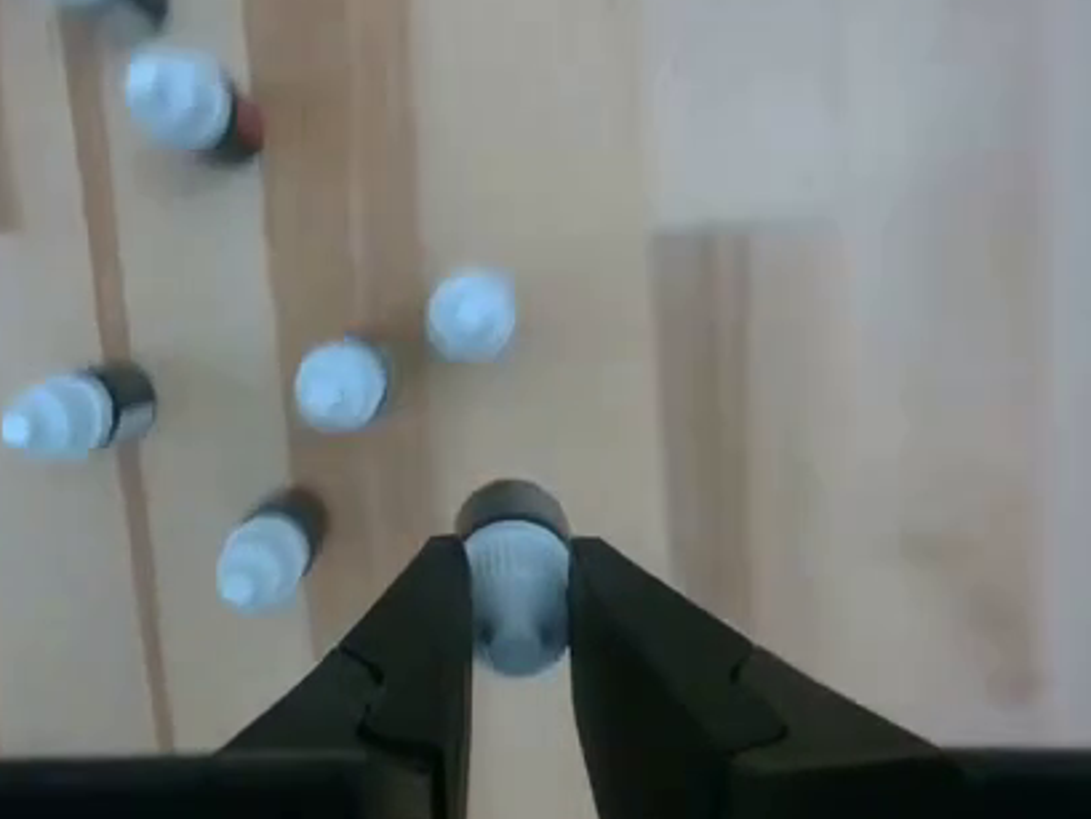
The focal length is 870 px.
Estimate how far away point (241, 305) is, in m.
0.21
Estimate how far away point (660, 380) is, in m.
0.20
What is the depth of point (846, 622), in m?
0.21
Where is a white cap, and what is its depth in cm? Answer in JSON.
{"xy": [342, 372], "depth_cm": 16.8}
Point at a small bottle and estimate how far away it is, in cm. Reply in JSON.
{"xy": [89, 406], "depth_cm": 18.2}
